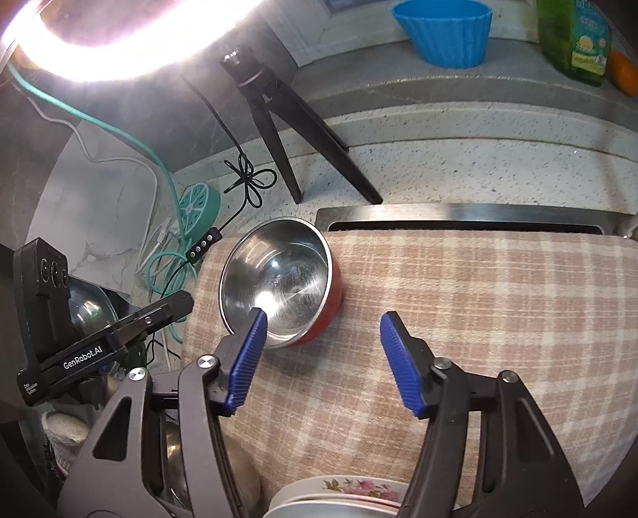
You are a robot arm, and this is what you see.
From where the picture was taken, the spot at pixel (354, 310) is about 207 mm away.
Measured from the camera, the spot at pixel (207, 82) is 237 mm away.
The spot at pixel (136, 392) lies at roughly 52 mm from the camera.
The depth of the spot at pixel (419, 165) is 258 mm.
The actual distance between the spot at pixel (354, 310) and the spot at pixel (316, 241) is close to 69 mm.
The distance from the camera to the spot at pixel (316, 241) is 189 mm.
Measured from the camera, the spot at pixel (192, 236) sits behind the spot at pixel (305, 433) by 204 mm.
